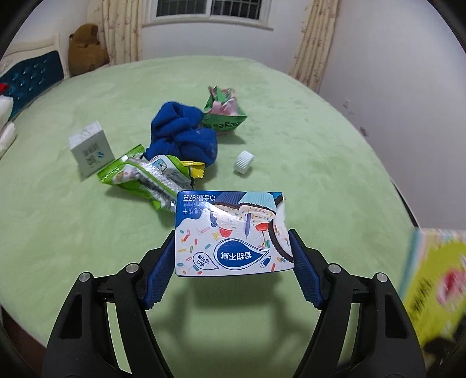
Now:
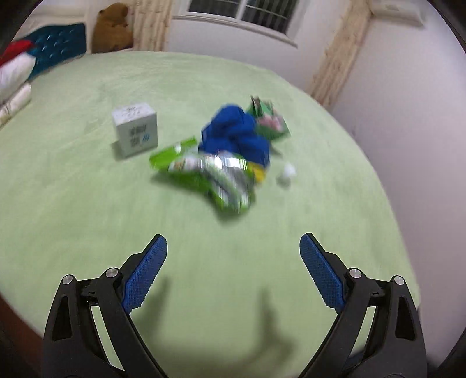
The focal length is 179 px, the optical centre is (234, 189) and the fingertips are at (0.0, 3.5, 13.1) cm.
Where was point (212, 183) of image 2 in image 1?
[149, 188]
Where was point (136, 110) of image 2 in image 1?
[88, 131]
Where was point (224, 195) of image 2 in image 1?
[162, 199]
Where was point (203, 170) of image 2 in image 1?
[139, 176]
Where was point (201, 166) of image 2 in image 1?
[137, 173]
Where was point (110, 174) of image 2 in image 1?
[73, 196]
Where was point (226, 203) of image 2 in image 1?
[163, 206]
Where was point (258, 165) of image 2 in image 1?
[200, 159]
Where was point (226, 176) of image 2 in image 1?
[161, 178]
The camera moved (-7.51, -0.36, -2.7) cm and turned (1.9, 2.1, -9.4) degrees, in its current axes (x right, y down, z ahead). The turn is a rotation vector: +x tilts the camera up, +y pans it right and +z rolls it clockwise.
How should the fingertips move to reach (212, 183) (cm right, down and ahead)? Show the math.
Match in image 1: (149, 188)
Lens distortion: too large to triangulate
Estimated depth ~ 20.6 cm
Right of the camera = (x - centre x) * depth / focal length = (212 - 234) * 20.6 / 179 = -2.5 cm
Down from the camera = (y - centre y) * depth / focal length = (183 - 189) * 20.6 / 179 = -0.7 cm
Offset = (right, down, depth) - fingertips = (-2.5, -0.7, 20.6) - (0.0, 3.5, 13.1) = (-2.5, -4.2, 7.5) cm
Is that point where the fingertips would close? no
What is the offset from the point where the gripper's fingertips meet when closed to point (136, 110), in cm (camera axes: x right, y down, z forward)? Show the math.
Match in image 1: (88, 131)
Lens distortion: too large to triangulate
Estimated depth ~ 22.7 cm
Right of the camera ~ -15.1 cm
Down from the camera ~ -12.2 cm
Offset = (right, down, depth) - fingertips = (-15.1, -12.2, 22.7) - (0.0, 3.5, 13.1) = (-15.1, -15.7, 9.6) cm
Is that point where the fingertips would close? no
